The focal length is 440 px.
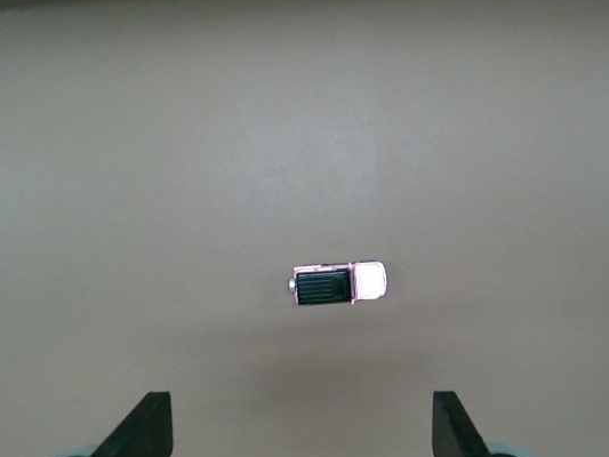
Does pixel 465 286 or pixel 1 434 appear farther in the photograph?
pixel 1 434

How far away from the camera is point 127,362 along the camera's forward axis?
2.114 feet

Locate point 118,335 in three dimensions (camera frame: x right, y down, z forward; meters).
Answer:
(-0.264, 0.152, 0.644)

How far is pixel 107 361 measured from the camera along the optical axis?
0.646 m

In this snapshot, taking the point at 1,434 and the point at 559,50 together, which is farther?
the point at 1,434

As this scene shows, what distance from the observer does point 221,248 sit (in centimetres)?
63.3

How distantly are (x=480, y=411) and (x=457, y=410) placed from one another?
57.2 centimetres

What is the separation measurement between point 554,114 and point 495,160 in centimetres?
10.6

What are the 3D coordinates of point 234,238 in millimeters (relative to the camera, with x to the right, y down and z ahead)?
(-97, 14, 631)

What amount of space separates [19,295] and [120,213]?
187 mm

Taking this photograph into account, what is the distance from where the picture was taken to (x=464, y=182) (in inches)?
24.09

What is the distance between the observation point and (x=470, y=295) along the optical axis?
61.6 cm

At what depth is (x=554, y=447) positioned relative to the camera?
0.616m

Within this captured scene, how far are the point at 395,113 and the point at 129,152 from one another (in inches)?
14.83

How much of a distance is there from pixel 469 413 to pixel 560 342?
0.167m

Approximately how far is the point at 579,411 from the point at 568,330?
0.397ft

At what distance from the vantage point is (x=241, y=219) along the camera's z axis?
630 mm

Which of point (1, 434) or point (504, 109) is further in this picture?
point (1, 434)

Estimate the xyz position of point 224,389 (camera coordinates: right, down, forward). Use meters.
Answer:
(-0.114, 0.230, 0.639)

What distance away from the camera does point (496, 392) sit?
61.8 cm

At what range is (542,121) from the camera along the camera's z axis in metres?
0.603
